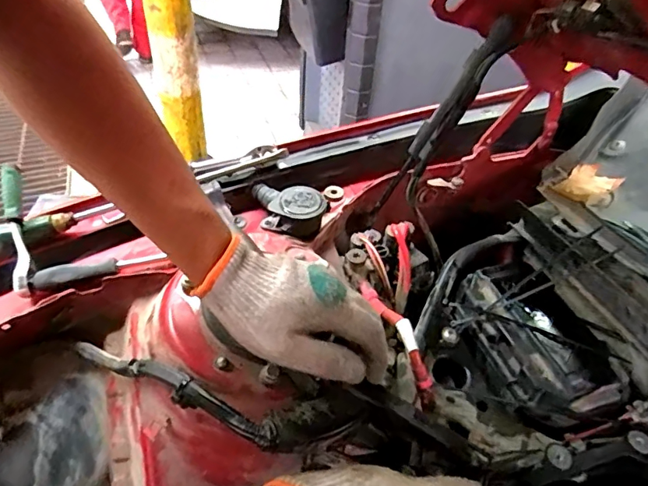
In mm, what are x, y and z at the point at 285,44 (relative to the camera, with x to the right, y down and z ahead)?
(-189, -971, 2352)

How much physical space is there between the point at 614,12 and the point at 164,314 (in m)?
0.435

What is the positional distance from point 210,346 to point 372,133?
358 mm

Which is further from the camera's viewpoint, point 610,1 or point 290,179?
point 290,179

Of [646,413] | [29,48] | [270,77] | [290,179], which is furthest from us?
[270,77]

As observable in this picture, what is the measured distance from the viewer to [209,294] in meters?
0.367

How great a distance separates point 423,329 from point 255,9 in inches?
88.66

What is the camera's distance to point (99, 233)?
0.568 metres

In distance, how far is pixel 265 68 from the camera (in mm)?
2329

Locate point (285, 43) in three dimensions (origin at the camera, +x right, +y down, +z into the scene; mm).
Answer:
(-189, -973, 2346)

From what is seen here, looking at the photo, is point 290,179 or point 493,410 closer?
point 493,410

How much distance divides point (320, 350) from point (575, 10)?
12.37 inches

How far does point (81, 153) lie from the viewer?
0.350 m

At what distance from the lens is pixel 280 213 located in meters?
0.533

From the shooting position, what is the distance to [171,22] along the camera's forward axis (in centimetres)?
128.8

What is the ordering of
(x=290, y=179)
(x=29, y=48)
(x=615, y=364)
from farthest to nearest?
(x=290, y=179), (x=615, y=364), (x=29, y=48)

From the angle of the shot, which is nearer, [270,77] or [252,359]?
[252,359]

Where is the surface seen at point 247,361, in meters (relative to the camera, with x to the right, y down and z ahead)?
(-0.069, 0.107, 0.432)

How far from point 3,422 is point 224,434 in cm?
25.4

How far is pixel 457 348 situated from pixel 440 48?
0.887 m

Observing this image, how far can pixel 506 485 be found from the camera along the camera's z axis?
1.373 ft

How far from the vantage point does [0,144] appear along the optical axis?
179.6 centimetres

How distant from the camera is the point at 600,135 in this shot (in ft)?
1.990
